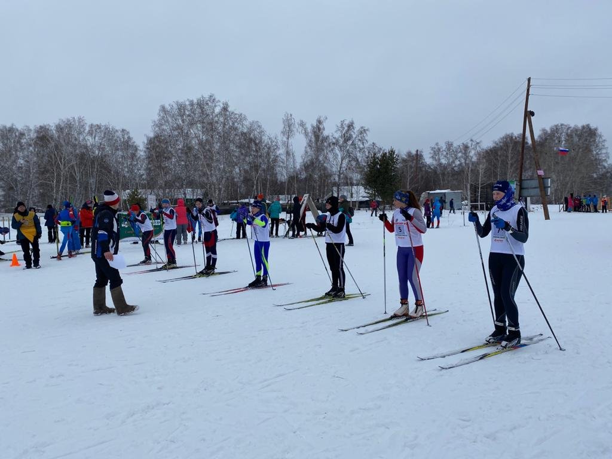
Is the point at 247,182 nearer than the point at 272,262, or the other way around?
the point at 272,262

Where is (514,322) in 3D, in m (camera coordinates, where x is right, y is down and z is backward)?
(2.29, 1.02, -4.40)

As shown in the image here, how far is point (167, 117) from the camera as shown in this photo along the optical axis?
41.5 m

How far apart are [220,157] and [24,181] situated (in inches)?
978

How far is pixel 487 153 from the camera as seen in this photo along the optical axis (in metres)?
65.4

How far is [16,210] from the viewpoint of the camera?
1125cm

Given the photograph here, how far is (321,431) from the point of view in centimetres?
292

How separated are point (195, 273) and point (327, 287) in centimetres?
393

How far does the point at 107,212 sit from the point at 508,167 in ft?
197

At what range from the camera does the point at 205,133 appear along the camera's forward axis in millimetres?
38969

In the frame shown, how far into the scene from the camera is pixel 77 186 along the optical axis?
4262cm

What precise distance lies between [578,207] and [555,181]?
25.6 m

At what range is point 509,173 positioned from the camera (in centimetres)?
5706

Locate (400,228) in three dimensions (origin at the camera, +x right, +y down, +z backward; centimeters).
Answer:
(135, -1, -577)

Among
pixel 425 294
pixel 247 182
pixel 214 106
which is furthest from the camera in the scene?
pixel 247 182

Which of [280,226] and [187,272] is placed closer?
[187,272]

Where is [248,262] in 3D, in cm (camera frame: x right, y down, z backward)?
(-176, 101, -1237)

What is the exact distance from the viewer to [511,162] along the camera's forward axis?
200 feet

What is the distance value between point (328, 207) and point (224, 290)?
285 centimetres

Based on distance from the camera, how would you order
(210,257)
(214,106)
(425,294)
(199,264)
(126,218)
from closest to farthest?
(425,294) < (210,257) < (199,264) < (126,218) < (214,106)

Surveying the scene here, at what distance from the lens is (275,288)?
836 centimetres

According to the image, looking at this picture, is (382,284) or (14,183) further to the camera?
(14,183)

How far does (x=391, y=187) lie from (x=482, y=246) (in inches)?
940
